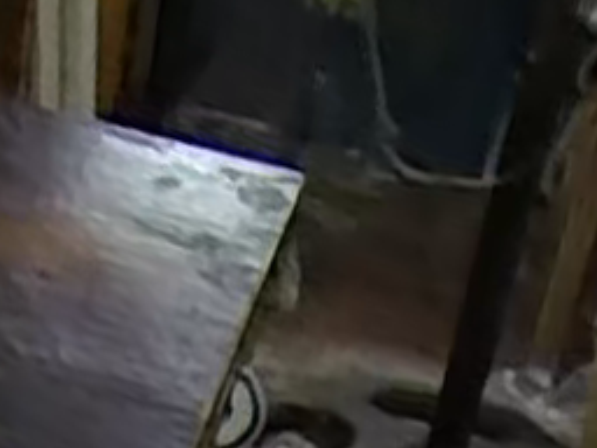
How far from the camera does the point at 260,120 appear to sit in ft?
7.70

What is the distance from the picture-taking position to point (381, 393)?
6.009 feet

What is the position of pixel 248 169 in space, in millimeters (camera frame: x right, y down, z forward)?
(-22, -24, 747)

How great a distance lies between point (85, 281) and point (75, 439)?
10.6cm

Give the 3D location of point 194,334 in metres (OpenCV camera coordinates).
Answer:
(-0.039, 0.041, 0.624)

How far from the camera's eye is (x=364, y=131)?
243.8 cm

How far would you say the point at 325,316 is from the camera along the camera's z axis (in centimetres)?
188.6

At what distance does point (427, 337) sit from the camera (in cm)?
185.6

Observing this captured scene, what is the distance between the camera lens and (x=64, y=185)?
717 mm

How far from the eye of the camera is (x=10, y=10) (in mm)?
2536

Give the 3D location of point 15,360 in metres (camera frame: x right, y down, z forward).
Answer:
(-0.101, 0.049, 0.590)

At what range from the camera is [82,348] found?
607 millimetres

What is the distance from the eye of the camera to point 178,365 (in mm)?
607
